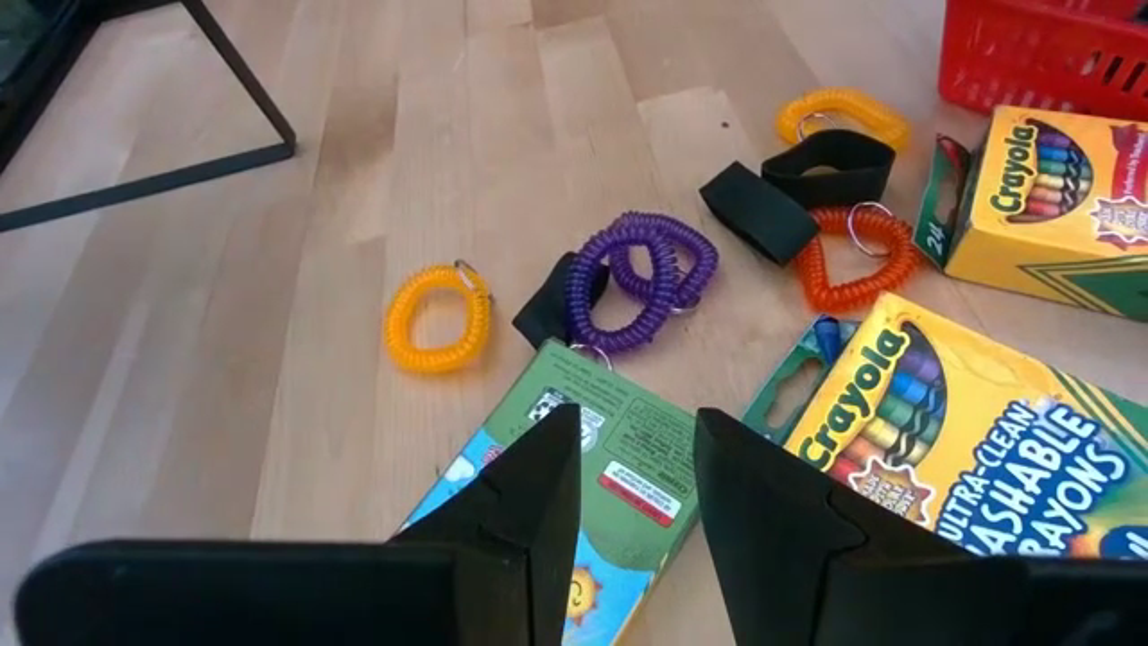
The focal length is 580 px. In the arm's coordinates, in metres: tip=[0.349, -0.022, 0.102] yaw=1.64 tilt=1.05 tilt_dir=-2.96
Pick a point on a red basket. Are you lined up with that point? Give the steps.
Red basket: at (1050, 51)
Going straight down, the gripper lands at: (663, 557)
Error right in the image ≈ 0.169 m
Error up in the image ≈ 0.173 m
Image right, in the arm's axes = (cos(yaw), sin(yaw)) = (cos(1.64), sin(1.64)) = (-0.069, 0.998)
Image up, in the arm's axes = (-sin(yaw), cos(yaw)) = (-0.998, -0.069)
Move = error right × image right + error up × image up = 0.169 × (-0.069, 0.998) + 0.173 × (-0.998, -0.069) = (-0.184, 0.157) m
Goal = tip + move = (0.349, -0.022) + (-0.184, 0.157) = (0.165, 0.135) m
Length of the move = √((-0.184)² + 0.157²) = 0.242 m
Lined up (within 0.02 m)? 0.242 ≥ 0.02, so no
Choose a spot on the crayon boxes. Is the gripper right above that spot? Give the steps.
Crayon boxes: at (969, 440)
Going straight down, the gripper lands at: (663, 557)
Error right in the image ≈ 0.089 m
Error up in the image ≈ 0.025 m
Image right, in the arm's axes = (cos(yaw), sin(yaw)) = (cos(1.64), sin(1.64)) = (-0.069, 0.998)
Image up, in the arm's axes = (-sin(yaw), cos(yaw)) = (-0.998, -0.069)
Move = error right × image right + error up × image up = 0.089 × (-0.069, 0.998) + 0.025 × (-0.998, -0.069) = (-0.031, 0.087) m
Goal = tip + move = (0.349, -0.022) + (-0.031, 0.087) = (0.318, 0.065) m
Length of the move = √((-0.031)² + 0.087²) = 0.092 m
Lined up (within 0.02 m)? 0.092 ≥ 0.02, so no
